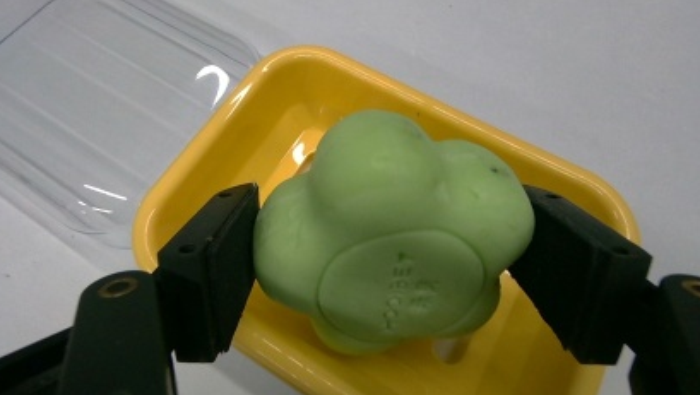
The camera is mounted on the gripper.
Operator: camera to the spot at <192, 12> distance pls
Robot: Maybe 7.1 inches.
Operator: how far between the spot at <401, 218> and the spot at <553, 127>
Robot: It's about 4.9 inches.
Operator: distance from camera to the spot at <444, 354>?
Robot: Somewhere near 4.7 inches.
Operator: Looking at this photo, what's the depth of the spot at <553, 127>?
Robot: The camera is 6.2 inches from the spot at <553, 127>.
